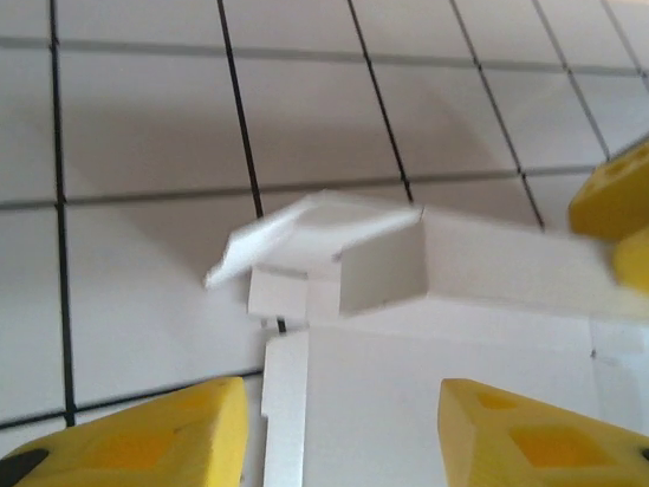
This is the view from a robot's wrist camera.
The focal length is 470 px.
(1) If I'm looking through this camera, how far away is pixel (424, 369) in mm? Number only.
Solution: 263
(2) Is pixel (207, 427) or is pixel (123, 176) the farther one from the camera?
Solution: pixel (123, 176)
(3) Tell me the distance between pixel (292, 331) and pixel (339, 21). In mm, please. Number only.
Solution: 231
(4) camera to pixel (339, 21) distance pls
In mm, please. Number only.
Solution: 340
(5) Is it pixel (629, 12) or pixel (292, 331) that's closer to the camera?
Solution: pixel (292, 331)
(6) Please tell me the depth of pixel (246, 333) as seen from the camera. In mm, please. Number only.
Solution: 240
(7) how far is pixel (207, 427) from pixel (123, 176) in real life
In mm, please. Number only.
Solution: 210
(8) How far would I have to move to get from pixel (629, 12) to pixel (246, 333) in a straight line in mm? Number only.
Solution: 520
